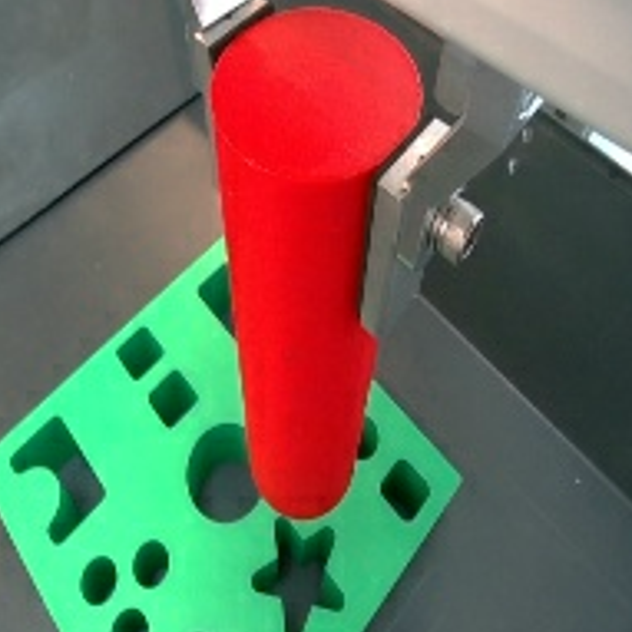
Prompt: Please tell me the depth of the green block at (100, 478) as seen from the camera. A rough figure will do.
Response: around 0.33 m

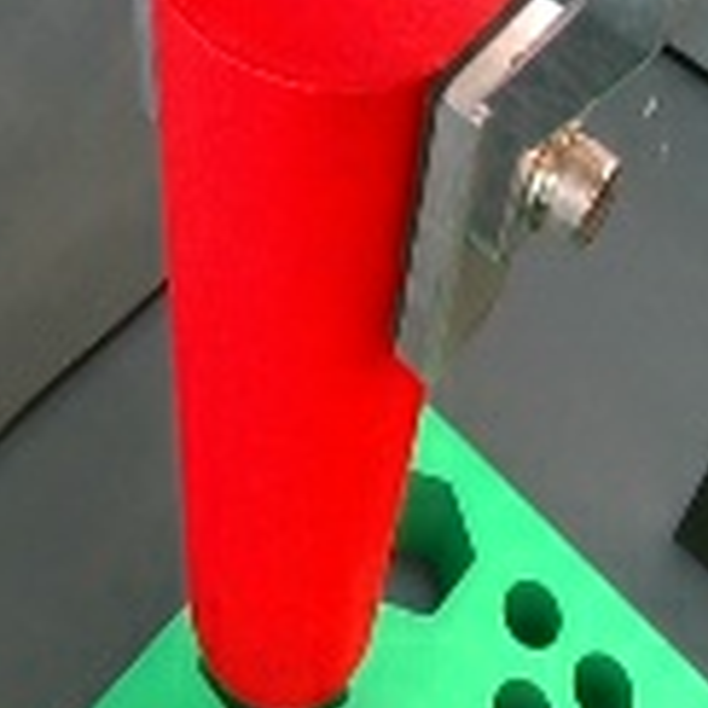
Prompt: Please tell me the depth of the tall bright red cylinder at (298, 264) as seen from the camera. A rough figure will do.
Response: around 0.13 m

